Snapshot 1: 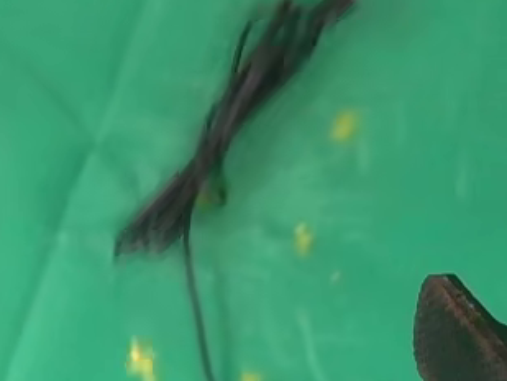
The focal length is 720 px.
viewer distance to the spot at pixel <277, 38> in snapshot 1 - 13.2in
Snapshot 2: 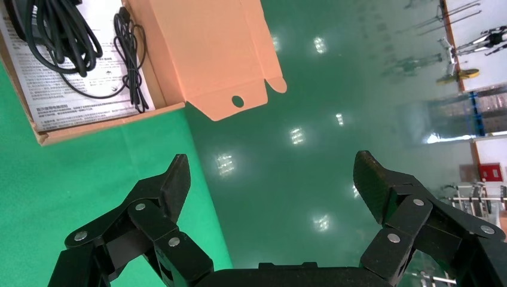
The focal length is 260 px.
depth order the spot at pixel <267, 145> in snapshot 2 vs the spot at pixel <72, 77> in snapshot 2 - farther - the spot at pixel <267, 145> in snapshot 2
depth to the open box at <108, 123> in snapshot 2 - 12.7in
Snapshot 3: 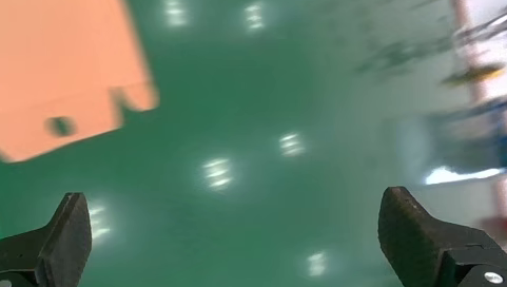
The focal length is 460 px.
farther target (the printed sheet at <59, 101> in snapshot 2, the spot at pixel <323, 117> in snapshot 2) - the spot at pixel <323, 117> in snapshot 2
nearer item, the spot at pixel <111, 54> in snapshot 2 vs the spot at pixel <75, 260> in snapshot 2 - the spot at pixel <75, 260> in snapshot 2
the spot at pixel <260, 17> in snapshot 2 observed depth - 19.0in
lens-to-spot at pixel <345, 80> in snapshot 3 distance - 55.1in
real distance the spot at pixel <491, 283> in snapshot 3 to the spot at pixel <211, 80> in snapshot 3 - 28.1in
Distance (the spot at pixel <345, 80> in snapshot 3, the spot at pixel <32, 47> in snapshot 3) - 43.0in
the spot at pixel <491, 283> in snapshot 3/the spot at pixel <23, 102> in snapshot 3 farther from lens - the spot at pixel <23, 102> in snapshot 3
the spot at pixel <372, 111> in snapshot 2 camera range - 41.5in
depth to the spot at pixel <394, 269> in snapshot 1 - 14.5in
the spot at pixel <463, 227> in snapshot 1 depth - 14.9in
